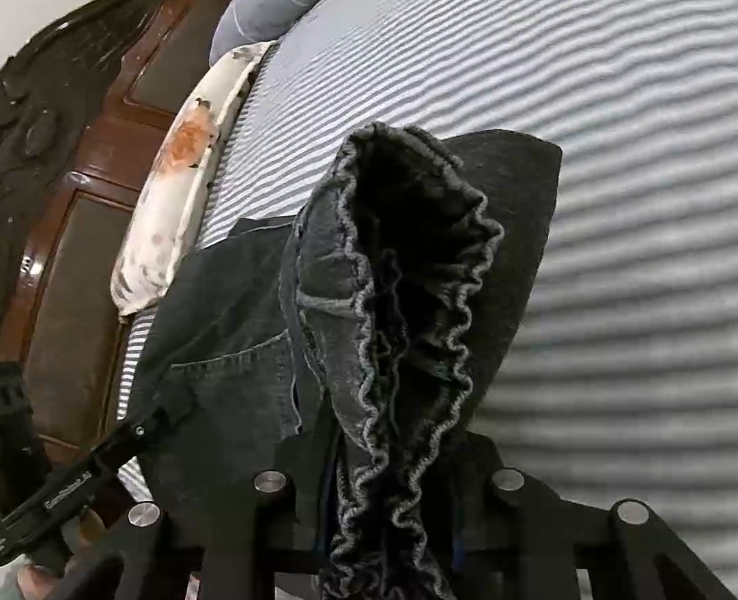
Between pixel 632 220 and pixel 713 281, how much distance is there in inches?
2.13

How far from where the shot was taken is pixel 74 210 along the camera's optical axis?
0.977 m

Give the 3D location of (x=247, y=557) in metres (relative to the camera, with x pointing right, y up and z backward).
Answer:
(-0.021, -0.044, -0.060)

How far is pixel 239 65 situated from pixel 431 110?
28.04 inches

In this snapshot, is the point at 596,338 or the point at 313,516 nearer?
the point at 313,516

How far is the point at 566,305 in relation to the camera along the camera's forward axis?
0.195m

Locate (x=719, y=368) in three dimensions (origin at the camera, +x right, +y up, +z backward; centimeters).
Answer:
(14.7, -3.0, -12.8)

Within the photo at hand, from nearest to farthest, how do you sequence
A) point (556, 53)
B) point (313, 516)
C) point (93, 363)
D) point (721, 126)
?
point (313, 516) < point (721, 126) < point (556, 53) < point (93, 363)

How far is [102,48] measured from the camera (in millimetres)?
1045

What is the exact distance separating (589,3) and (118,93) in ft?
4.497

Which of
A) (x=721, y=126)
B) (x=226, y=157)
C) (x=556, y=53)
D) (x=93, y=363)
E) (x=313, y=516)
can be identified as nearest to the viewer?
(x=313, y=516)

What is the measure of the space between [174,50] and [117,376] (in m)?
1.095

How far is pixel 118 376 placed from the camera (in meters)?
0.970

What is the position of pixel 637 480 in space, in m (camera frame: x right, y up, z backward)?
(0.114, -0.078, -0.140)

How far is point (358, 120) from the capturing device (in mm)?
411

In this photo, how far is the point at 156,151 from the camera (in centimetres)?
111.4

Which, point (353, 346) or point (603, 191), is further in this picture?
point (603, 191)

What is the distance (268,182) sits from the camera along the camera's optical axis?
53.7 cm

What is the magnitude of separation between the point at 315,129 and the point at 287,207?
0.112 metres

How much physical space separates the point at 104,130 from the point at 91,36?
0.435m

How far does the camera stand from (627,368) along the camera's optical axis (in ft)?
0.532

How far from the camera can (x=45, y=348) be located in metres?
0.887

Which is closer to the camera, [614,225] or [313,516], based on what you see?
[313,516]
